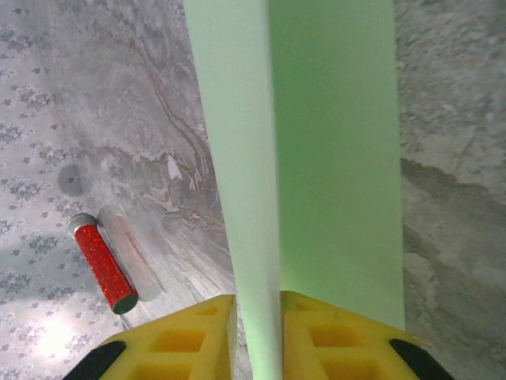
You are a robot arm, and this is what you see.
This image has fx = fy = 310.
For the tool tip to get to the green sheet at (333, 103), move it 2.4 cm to the right, 5.5 cm up and 3.0 cm forward.
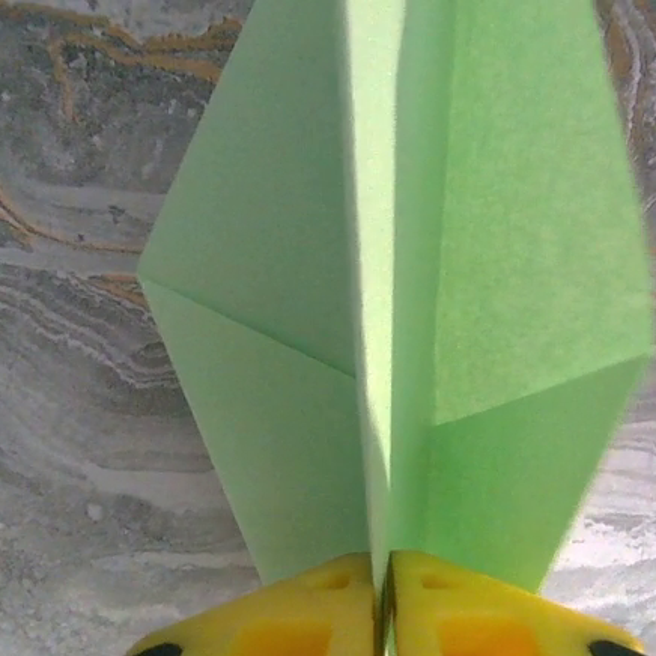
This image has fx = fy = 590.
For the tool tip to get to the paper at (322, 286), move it 1.0 cm to the left, 4.0 cm up and 2.6 cm forward.
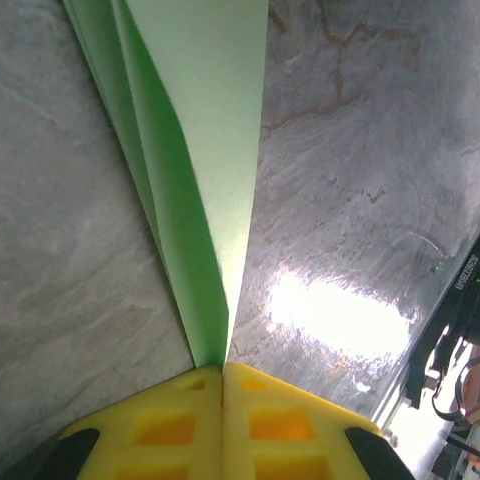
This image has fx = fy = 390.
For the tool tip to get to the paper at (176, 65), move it 0.7 cm to the left, 7.0 cm up and 0.5 cm back.
